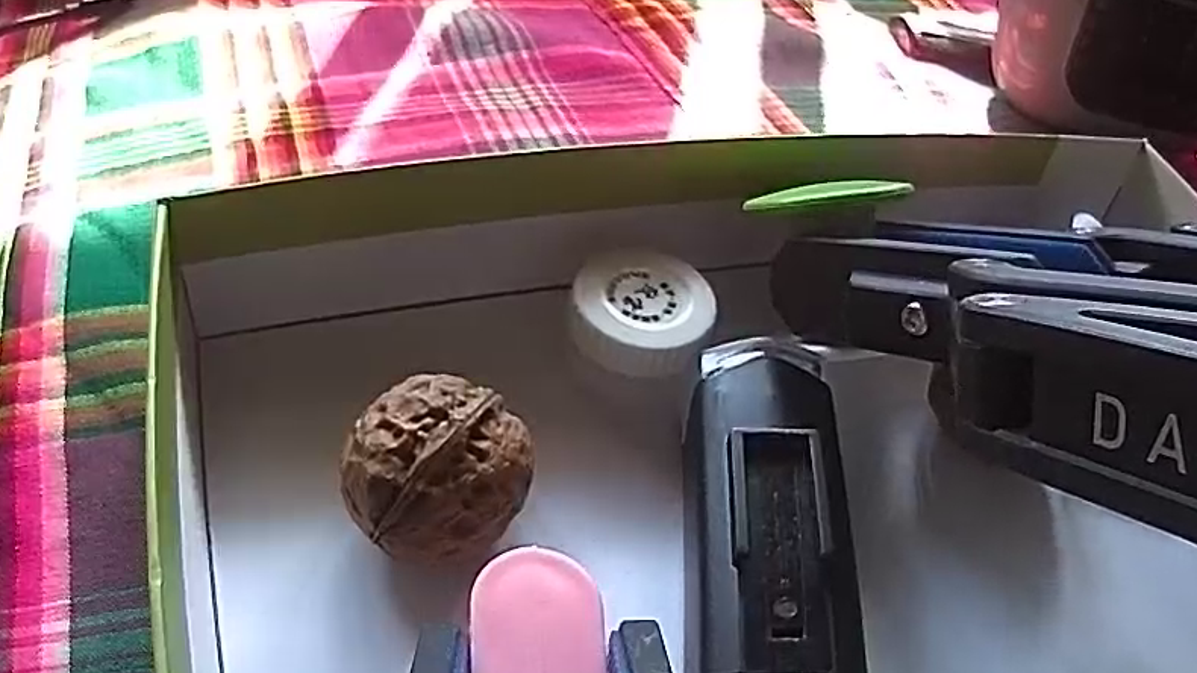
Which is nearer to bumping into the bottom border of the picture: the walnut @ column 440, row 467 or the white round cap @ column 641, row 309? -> The walnut.
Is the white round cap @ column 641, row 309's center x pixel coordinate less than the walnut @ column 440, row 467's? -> No.
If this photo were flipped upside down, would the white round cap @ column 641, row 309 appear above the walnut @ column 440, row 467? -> No.
